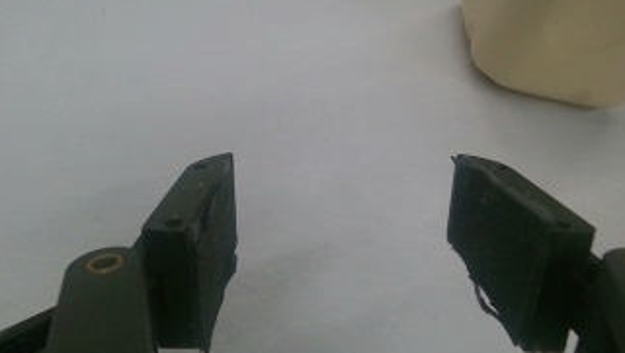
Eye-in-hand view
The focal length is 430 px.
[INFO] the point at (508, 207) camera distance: 8.0 cm
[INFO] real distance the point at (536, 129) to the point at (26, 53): 21.9 cm
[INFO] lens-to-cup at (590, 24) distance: 16.6 cm
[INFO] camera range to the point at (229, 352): 11.8 cm
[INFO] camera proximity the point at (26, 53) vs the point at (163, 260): the point at (163, 260)
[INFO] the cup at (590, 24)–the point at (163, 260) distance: 18.0 cm
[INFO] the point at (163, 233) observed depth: 6.7 cm
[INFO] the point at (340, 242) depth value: 14.4 cm
